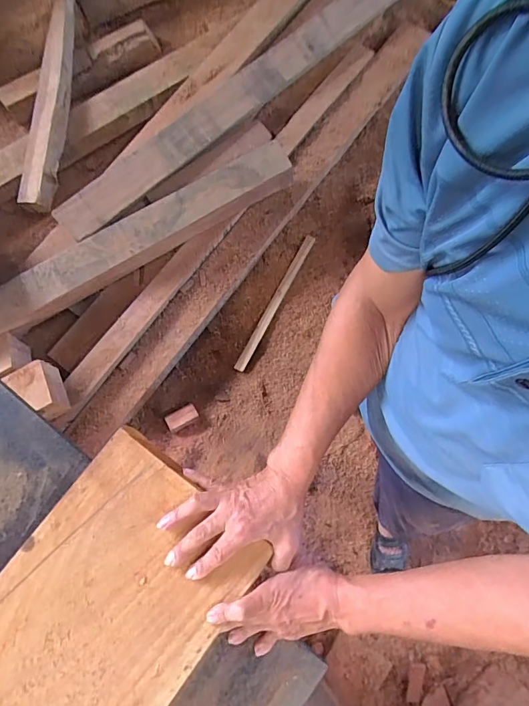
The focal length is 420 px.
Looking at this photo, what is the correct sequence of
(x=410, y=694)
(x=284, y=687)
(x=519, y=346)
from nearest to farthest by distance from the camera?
(x=519, y=346)
(x=284, y=687)
(x=410, y=694)

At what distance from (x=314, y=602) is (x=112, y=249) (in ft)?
3.707

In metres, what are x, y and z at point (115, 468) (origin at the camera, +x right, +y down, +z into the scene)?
(-0.182, 0.141, 0.513)

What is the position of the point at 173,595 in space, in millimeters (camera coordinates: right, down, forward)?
(-105, 279, 485)

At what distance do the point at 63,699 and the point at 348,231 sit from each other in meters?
1.497

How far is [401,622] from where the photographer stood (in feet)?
1.420

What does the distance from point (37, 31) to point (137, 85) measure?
0.440 m

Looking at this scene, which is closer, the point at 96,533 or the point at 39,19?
the point at 96,533

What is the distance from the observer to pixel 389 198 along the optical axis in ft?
1.041

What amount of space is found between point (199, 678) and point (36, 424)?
0.387 meters

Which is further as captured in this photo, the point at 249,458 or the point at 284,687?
the point at 249,458

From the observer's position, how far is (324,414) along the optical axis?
0.477 meters

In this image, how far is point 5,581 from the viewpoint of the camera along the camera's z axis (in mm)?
485

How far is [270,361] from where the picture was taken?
1.485m

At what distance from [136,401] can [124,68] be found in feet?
4.720

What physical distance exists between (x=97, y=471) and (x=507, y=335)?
18.09 inches

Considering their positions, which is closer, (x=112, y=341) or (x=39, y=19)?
(x=112, y=341)

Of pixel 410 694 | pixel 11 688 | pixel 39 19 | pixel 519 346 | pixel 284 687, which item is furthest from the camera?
pixel 39 19

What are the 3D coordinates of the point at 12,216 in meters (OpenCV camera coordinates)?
(-0.859, -0.465, 1.434)

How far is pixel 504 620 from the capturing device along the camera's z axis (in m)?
0.374

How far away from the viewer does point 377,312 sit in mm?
442

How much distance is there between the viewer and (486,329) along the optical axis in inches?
10.93

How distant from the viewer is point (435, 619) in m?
0.416
